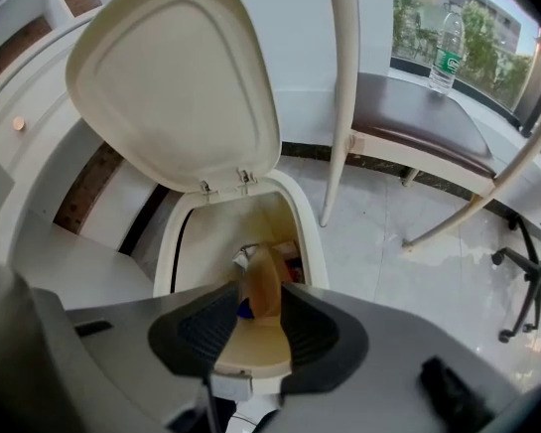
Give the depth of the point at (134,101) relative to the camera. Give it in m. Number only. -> 0.084
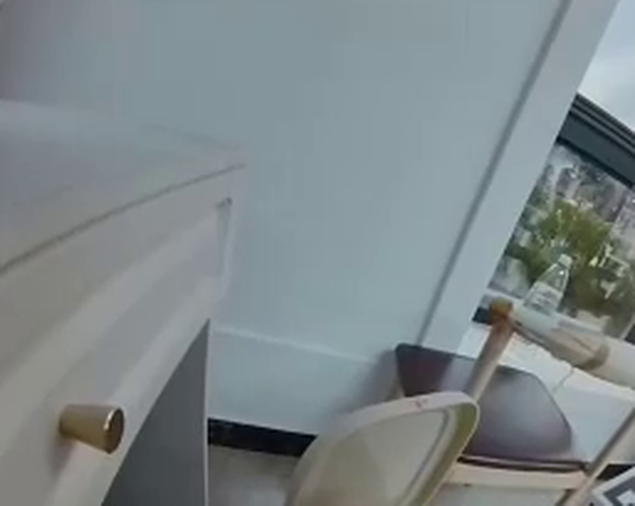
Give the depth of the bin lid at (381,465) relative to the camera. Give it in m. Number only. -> 0.300
